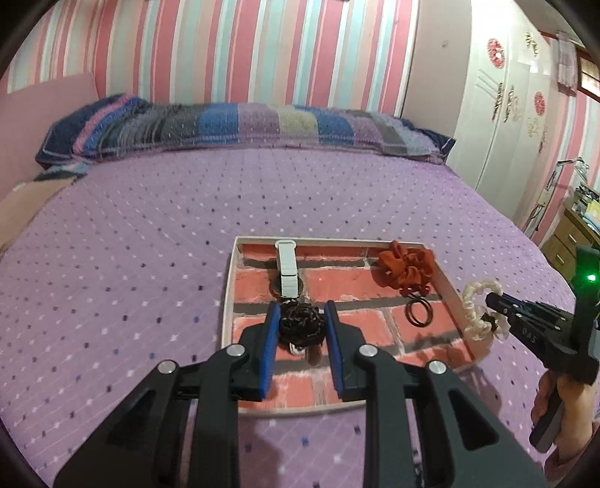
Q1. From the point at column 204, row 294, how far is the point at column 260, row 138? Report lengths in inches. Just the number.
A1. 28.7

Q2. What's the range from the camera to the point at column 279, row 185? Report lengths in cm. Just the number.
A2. 56.7

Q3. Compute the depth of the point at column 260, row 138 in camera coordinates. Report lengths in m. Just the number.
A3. 0.828

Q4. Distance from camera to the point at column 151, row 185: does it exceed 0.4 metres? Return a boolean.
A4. true

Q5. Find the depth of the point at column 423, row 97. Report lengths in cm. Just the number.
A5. 116.1

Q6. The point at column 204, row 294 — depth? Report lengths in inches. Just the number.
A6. 11.2

